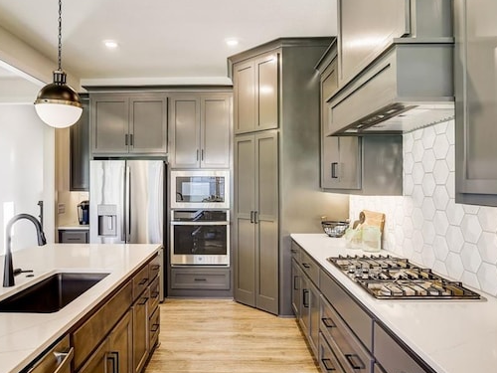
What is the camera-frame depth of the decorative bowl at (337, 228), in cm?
311.9
